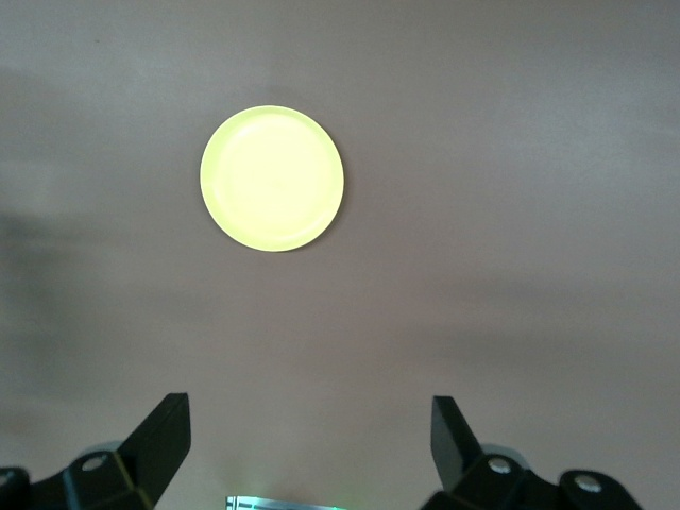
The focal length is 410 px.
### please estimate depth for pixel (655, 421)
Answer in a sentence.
In camera coordinates, pixel (655, 421) has a depth of 0.598 metres.

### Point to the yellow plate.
(271, 177)

